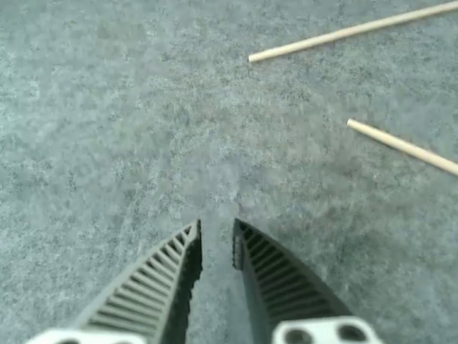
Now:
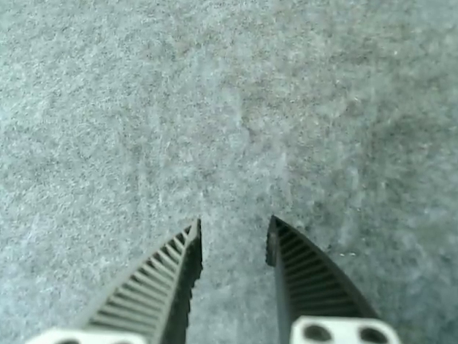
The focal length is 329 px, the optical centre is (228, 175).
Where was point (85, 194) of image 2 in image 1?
[64, 222]
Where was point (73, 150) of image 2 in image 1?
[66, 177]
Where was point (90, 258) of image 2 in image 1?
[49, 289]
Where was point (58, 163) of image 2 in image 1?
[45, 184]
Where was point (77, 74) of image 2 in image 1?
[92, 109]
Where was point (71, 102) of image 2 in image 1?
[77, 131]
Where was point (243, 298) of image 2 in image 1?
out of view
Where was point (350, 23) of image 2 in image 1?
[340, 141]
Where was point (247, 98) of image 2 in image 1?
[243, 177]
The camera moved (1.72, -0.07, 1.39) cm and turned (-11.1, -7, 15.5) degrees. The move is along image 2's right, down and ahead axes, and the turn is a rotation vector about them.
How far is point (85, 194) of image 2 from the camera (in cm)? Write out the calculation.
In image 1: (64, 222)
Lens distortion: small
With the camera's turn undone = (64, 222) rotated by (11.1, 7, -15.5) degrees = (123, 192)
Disparity in x = 123 − 85 = 38 px
Pixels from centre = 123 − 228 = -105 px
Depth = (focal length × move right − pixels from centre × move ahead) ÷ disparity = (329 × 1.72 − (-105) × 1.39) ÷ 38 = (565.88 − (-145.95)) ÷ 38 = 711.83 ÷ 38 = 18.7 cm
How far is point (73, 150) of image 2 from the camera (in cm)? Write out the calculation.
In image 1: (66, 177)
Lens distortion: small
With the camera's turn undone = (66, 177) rotated by (11.1, 7, -15.5) degrees = (110, 151)
Disparity in x = 110 − 73 = 37 px
Pixels from centre = 110 − 228 = -118 px
Depth = (focal length × move right − pixels from centre × move ahead) ÷ disparity = (329 × 1.72 − (-118) × 1.39) ÷ 37 = (565.88 − (-164.02)) ÷ 37 = 729.9 ÷ 37 = 19.7 cm
